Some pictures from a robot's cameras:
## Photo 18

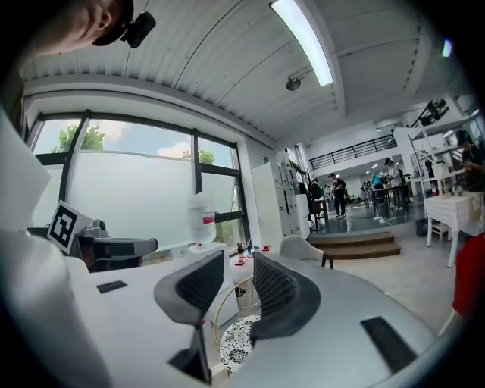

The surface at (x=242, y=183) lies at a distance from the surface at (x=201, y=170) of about 2.7 feet.
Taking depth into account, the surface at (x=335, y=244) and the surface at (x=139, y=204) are 10.6 feet apart.
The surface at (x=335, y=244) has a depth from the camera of 5.7 feet.
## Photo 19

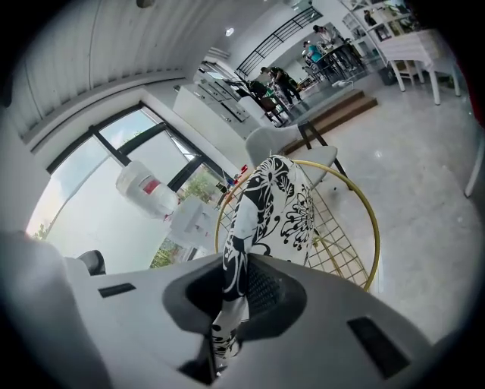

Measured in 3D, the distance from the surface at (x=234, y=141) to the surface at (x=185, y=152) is 2.9 feet.
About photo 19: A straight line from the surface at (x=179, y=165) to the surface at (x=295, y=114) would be 9.0 feet long.
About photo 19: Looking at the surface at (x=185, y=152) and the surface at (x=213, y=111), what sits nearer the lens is the surface at (x=213, y=111).
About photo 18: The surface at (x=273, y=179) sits 5.7 feet from the camera.
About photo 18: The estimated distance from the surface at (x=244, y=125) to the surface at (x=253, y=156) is 2.1 feet.
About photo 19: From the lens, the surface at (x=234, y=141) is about 4.7 feet away.
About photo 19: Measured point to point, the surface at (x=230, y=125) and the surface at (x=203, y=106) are 1.4 feet apart.
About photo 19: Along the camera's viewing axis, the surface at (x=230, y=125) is 4.3 feet out.
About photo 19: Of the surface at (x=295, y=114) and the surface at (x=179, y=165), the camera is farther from the surface at (x=295, y=114).
